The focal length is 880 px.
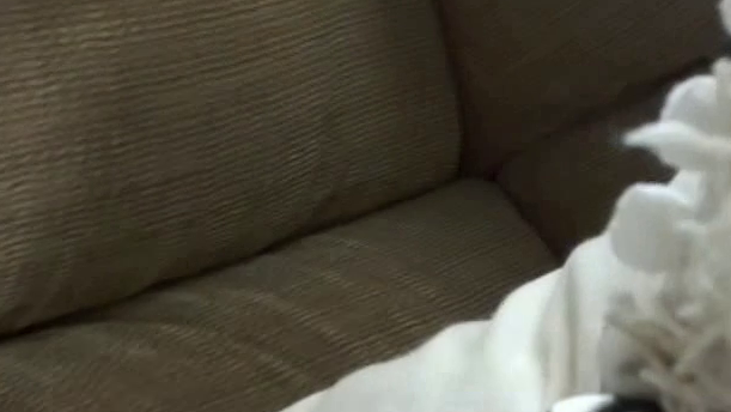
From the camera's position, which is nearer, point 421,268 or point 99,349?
point 99,349

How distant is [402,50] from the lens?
47.4 centimetres

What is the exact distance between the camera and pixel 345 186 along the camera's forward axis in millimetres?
456

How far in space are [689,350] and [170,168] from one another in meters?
0.304

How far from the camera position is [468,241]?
467 millimetres

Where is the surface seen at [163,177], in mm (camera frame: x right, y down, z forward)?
(-83, -11, 392)

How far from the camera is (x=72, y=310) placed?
389 mm

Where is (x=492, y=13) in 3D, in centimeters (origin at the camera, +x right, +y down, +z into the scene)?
(7.3, -10.9, 50.6)

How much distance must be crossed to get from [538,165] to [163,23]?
0.232 meters

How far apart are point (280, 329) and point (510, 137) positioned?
0.212 metres

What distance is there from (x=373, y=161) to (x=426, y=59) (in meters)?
0.069

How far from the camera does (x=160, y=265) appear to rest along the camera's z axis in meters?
0.400

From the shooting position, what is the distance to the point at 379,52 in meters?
0.461

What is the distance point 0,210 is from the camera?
355 mm

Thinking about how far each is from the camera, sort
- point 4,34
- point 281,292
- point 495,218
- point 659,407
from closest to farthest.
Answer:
point 659,407 → point 4,34 → point 281,292 → point 495,218

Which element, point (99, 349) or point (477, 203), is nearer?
point (99, 349)

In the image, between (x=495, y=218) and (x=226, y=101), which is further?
(x=495, y=218)

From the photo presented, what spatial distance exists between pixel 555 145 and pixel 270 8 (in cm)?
19.1

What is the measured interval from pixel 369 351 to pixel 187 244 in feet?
0.304

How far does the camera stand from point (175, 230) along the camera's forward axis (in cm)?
39.9

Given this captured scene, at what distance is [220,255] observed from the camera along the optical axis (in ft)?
1.374

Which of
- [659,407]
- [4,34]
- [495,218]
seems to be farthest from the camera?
[495,218]

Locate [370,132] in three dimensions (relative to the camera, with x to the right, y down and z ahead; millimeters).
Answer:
(3, -37, 460)
